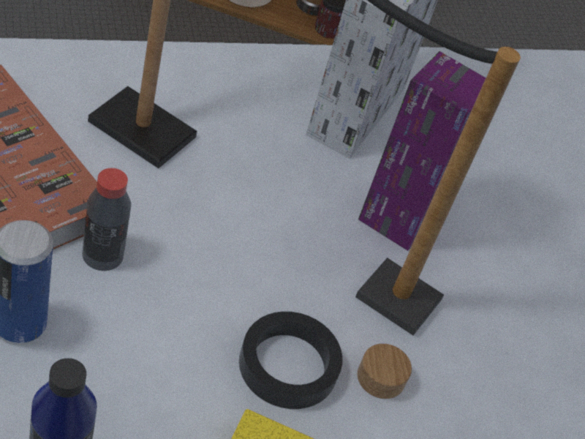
(1) Quick check: how far is the cylinder near x=384, y=371 from the surface at x=319, y=41? Round it.
Solution: Roughly 6 ft.
(2) Quick check: how far is the surface at x=14, y=276 from the surface at x=580, y=309? Round it.
Solution: Roughly 2 ft.
(3) Quick check: how far is the surface at x=314, y=111 from the bottle near x=63, y=404? Round it.
Solution: Roughly 2 ft.
(4) Quick check: how far is the surface at x=262, y=383 from the box near x=420, y=148? Round it.
Solution: Roughly 1 ft.
(5) Camera-to-bottle near x=63, y=404 range? Round it.
Solution: Roughly 3 ft.
(6) distance from camera to the surface at x=14, y=276? Round it.
Solution: Roughly 3 ft.
